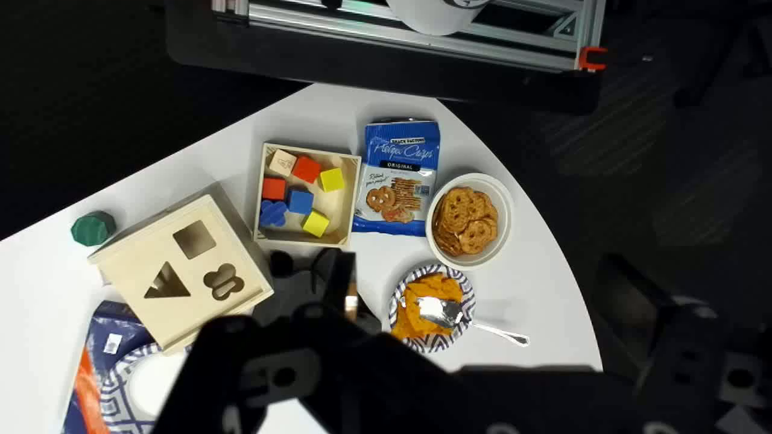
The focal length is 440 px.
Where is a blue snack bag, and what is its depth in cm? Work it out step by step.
Position in the image: (398, 172)
Opposite edges: (390, 234), (404, 121)
Apparent size = √((404 - 390)² + (234 - 121)²) = 114 px
Physical size ≈ 17.3 cm
Depth = focal length × physical size / apparent size = 440 × 17.3 / 114 = 66.8 cm
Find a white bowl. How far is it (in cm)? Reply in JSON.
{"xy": [506, 217], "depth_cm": 71.6}
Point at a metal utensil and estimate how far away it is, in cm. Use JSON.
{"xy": [443, 311], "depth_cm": 74.2}
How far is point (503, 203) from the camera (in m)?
0.713
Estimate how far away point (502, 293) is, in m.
0.790
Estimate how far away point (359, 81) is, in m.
0.608
